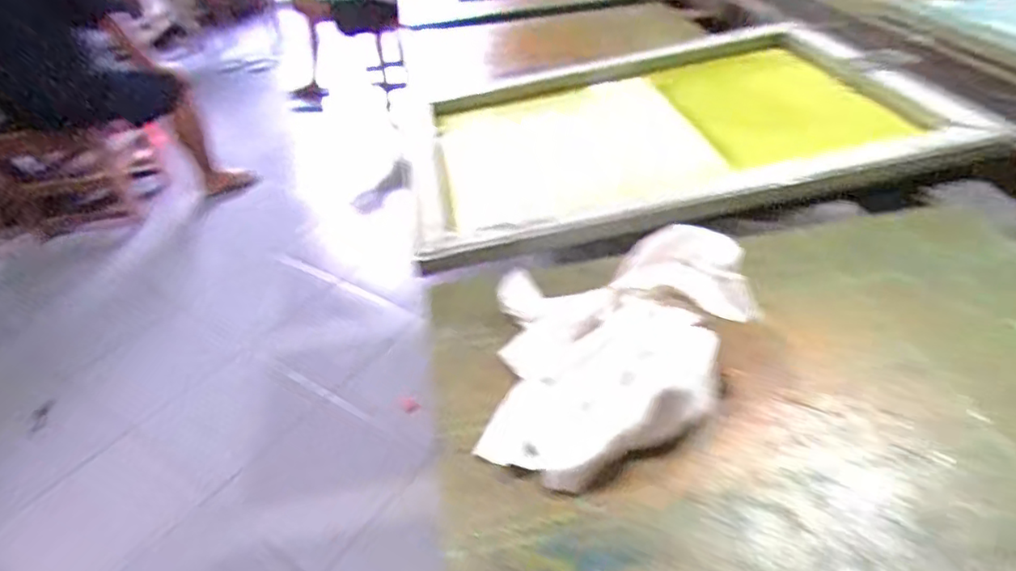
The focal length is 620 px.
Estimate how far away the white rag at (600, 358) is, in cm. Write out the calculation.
Opposite edges: (500, 309), (760, 309)
Real size ~ 20.8 cm
Size in pixels = 760 - 500 = 260 px
Distance = focal length * real size / size in pixels = 620 * 20.8 / 260 = 49.6 cm
